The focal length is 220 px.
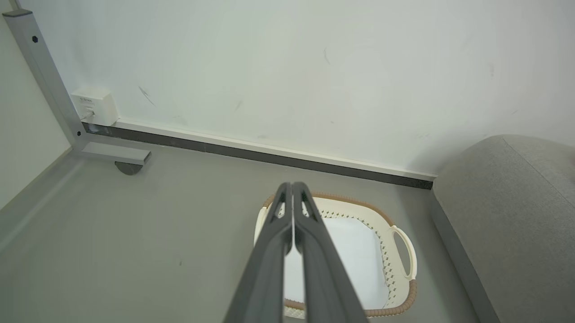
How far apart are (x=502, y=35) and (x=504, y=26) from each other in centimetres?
1.9

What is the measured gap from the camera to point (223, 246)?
526 mm

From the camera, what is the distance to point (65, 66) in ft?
1.861

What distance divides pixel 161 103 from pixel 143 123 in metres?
0.106

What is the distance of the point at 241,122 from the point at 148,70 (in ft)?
0.914

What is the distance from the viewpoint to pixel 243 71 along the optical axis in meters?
0.570

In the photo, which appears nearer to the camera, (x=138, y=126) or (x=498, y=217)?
(x=498, y=217)

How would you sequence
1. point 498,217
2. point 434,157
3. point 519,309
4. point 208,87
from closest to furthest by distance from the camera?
point 519,309 → point 498,217 → point 208,87 → point 434,157

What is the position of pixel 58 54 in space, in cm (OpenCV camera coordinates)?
(-61.5, -31.2, 54.7)

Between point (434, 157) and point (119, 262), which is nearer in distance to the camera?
point (119, 262)

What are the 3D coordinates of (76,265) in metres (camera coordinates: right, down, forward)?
(-0.446, 0.200, 0.439)

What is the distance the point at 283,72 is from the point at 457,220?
59.5 centimetres

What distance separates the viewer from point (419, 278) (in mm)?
556

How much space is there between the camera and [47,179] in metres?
0.504

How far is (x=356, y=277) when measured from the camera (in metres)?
0.464

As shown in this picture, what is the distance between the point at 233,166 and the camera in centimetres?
72.7

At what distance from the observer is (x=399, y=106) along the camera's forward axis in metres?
0.619

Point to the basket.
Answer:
(402, 247)
